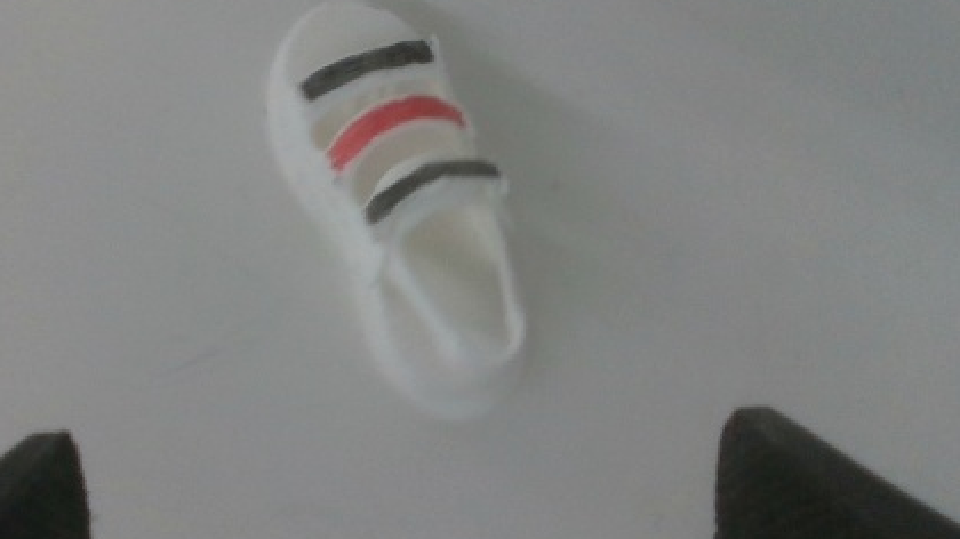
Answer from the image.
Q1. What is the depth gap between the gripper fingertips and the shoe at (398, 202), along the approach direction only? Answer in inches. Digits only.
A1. 6.4

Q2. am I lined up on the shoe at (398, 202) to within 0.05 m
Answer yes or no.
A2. Yes

